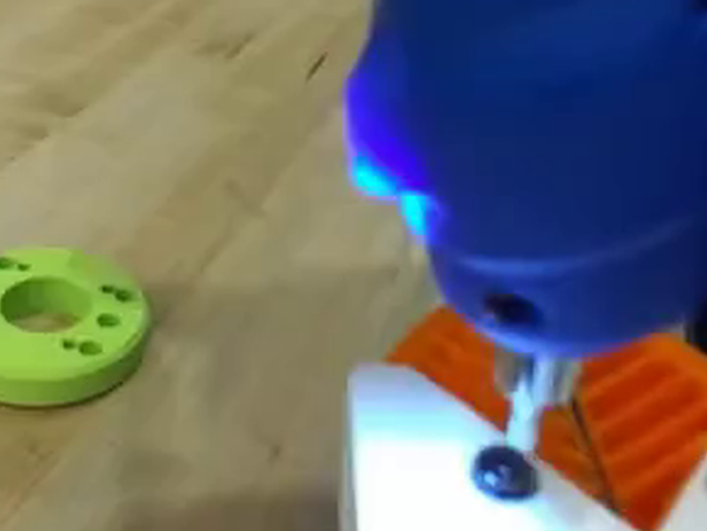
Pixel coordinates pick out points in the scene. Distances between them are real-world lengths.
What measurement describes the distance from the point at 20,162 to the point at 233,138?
0.448ft

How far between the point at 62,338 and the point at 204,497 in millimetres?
91

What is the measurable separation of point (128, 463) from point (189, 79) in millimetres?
352

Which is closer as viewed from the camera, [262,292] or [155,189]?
[262,292]

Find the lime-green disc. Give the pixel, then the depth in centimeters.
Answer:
(42, 324), 40.0 centimeters

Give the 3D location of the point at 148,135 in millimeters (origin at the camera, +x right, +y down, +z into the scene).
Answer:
(-130, -82, 557)

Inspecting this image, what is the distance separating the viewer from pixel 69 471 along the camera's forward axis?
1.122ft

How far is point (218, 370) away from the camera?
403 mm

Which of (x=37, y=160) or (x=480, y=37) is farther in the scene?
(x=37, y=160)

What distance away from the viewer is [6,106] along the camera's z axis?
21.80 inches

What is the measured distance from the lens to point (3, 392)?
1.168 feet

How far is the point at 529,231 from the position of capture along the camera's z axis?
0.298 ft

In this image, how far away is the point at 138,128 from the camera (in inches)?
22.16

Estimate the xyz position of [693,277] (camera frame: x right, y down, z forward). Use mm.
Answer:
(36, 1, 95)

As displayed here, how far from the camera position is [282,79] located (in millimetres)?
661

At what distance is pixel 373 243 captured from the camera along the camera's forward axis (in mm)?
510

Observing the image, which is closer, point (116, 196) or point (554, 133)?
point (554, 133)

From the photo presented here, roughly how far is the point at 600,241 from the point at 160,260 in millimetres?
390
